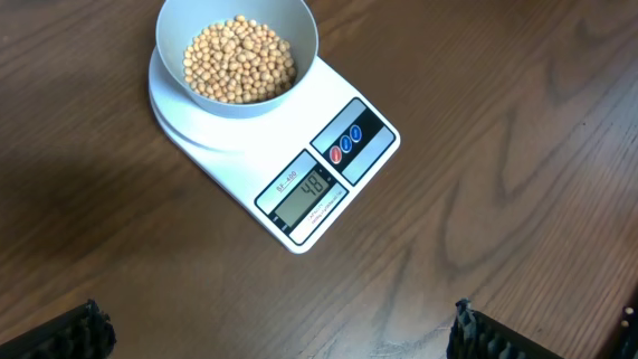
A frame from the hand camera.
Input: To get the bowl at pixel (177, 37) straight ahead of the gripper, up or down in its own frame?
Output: up
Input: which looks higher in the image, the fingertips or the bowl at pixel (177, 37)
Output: the bowl at pixel (177, 37)
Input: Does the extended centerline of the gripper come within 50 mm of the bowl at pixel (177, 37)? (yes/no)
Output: no
